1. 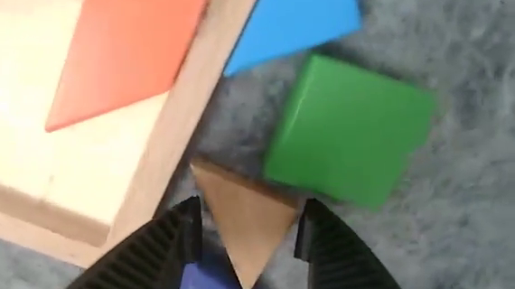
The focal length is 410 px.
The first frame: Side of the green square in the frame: right.
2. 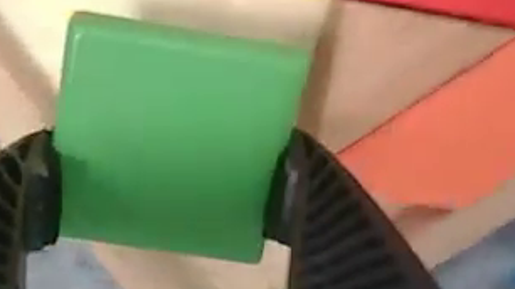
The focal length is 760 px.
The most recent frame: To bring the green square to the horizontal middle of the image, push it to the right.
